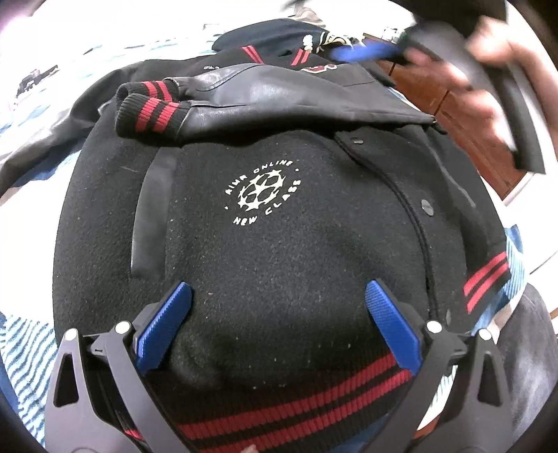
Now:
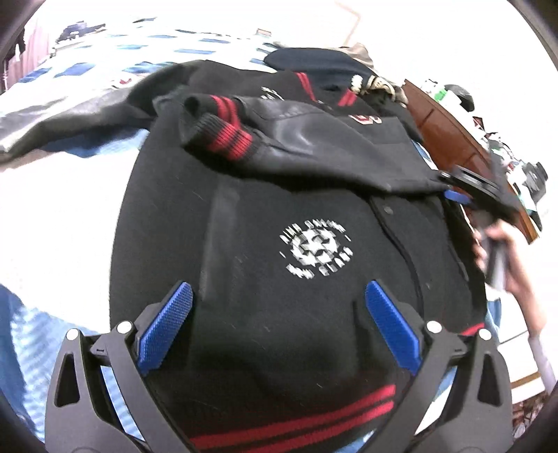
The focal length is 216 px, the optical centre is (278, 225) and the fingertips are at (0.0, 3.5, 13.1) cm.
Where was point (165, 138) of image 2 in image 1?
[103, 132]
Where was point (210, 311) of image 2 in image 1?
[144, 280]
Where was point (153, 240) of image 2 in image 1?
[90, 223]
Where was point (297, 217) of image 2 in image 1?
[244, 168]
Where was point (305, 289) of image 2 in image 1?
[252, 237]
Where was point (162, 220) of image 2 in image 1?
[99, 203]
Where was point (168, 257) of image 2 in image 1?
[102, 235]
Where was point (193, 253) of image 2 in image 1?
[126, 226]
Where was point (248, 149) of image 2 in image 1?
[176, 115]
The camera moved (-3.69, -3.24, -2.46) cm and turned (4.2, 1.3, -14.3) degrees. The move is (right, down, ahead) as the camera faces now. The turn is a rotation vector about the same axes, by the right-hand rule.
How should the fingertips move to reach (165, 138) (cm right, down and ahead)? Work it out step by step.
In image 1: (103, 132)
Lens distortion: too large to triangulate
Estimated depth: about 16.2 cm
Right of the camera: about -10.2 cm
Down from the camera: about -7.8 cm
From the fingertips = (right, down, depth) - fingertips = (-10.2, -7.8, 16.2) - (0.0, 3.5, 13.1) = (-10.2, -11.3, 3.1) cm
Would closing now pinch that exact spot? no
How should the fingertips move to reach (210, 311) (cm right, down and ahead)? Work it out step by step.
In image 1: (144, 280)
Lens distortion: too large to triangulate
Estimated depth: about 11.3 cm
Right of the camera: about -4.0 cm
Down from the camera: about 5.0 cm
From the fingertips = (right, down, depth) - fingertips = (-4.0, 5.0, 11.3) - (0.0, 3.5, 13.1) = (-4.0, 1.5, -1.8) cm
Would closing now pinch that exact spot? maybe
